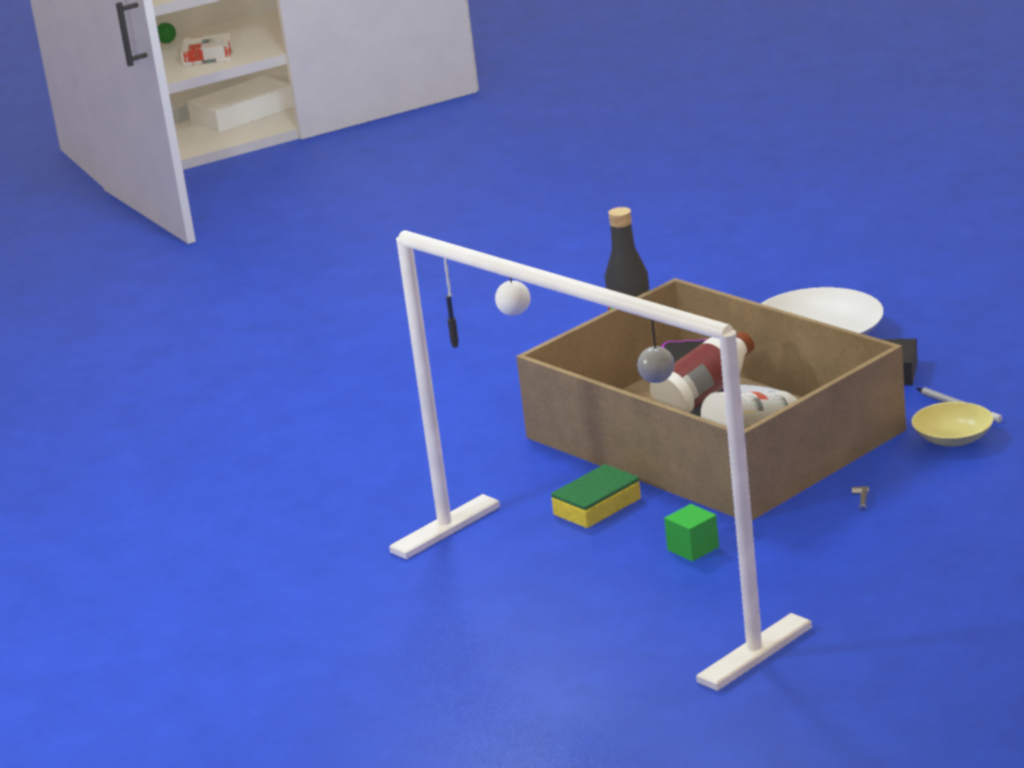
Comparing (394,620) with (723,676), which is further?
(394,620)

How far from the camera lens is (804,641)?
282.4cm

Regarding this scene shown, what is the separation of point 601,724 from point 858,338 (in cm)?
76.4

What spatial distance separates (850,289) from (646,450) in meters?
0.633

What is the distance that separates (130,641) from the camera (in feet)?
9.831

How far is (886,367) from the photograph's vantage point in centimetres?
319.6

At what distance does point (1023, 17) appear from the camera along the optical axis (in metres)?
4.710

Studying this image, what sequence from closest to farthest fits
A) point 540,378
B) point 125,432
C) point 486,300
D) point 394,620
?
point 394,620 → point 540,378 → point 125,432 → point 486,300

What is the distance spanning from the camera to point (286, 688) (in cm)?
286.0

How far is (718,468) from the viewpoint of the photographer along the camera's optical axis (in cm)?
308.9

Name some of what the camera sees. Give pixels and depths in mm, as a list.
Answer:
- hex key [863, 496]: 3094 mm
- sponge [596, 495]: 3126 mm

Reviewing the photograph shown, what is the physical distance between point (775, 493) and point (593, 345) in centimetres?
40.7

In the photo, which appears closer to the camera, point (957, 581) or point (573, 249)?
point (957, 581)

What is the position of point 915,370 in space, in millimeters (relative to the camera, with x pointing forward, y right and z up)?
(3405, 543, 18)

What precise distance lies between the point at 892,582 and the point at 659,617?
0.272 metres

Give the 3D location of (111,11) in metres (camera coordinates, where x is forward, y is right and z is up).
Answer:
(4.109, -0.650, 0.605)

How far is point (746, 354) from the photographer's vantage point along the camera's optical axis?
329.6cm

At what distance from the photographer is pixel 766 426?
10.048ft
